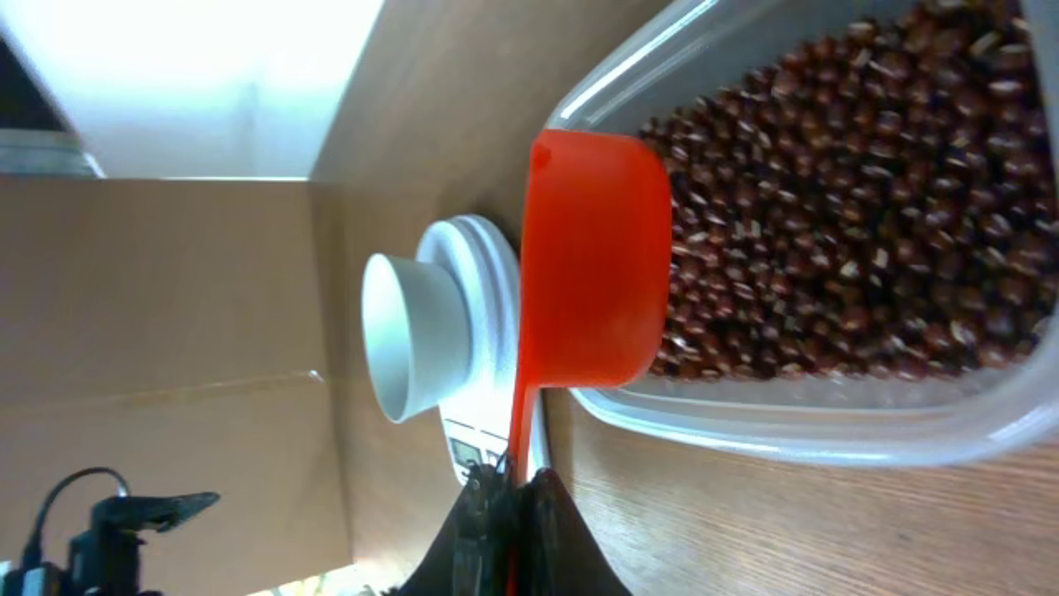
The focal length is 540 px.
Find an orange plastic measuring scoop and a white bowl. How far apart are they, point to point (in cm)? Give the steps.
Orange plastic measuring scoop: pixel (598, 224), depth ≈ 9.7 cm
White bowl: pixel (414, 312), depth ≈ 33.6 cm
Gap across the image ≈ 8.5 cm
Depth gap = 33.6 − 9.7 = 23.9 cm
Straight-line distance = √(gap across the image² + depth gap²) = √(8.5² + 23.9²) = 25.4 cm
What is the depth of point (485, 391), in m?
0.372
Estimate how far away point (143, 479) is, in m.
0.972
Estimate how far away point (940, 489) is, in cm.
16.3
